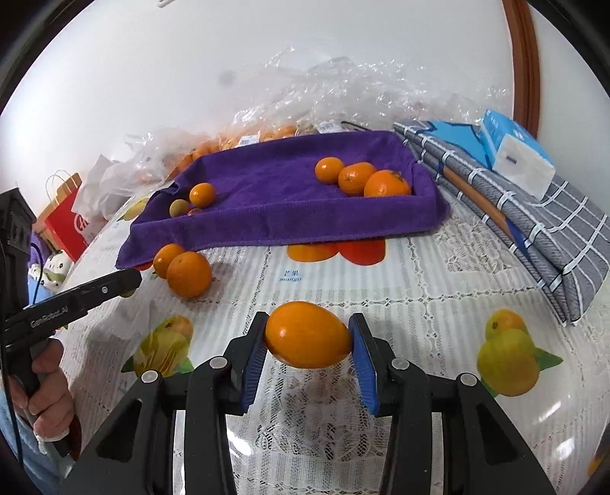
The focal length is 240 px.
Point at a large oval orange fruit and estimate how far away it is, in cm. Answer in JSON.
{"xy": [304, 334], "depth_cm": 9.6}
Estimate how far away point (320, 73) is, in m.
0.362
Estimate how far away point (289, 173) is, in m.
0.302
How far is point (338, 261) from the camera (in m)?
0.184
